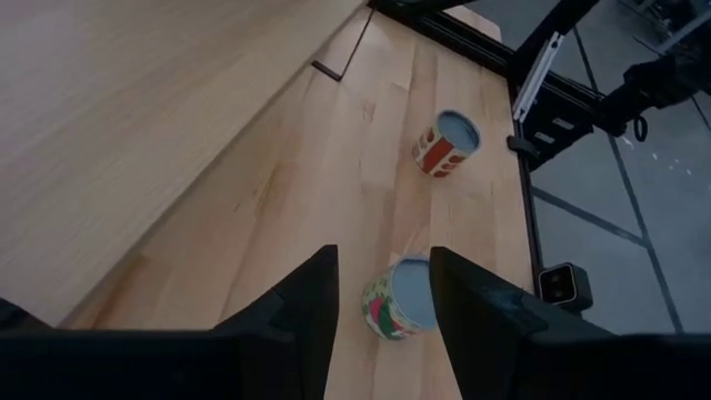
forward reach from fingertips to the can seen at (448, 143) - 32 centimetres
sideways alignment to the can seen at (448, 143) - Right by 9 centimetres
